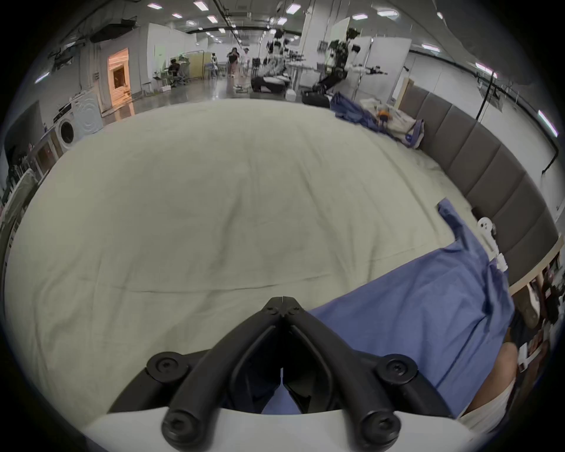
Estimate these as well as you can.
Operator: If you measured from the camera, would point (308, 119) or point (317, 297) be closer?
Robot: point (317, 297)
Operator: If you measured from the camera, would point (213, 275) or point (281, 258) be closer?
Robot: point (213, 275)
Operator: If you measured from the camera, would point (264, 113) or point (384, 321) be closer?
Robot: point (384, 321)
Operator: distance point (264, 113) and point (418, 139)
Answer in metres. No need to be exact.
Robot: approx. 0.74 metres
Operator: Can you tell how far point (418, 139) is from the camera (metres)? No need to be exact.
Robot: approx. 0.58 metres
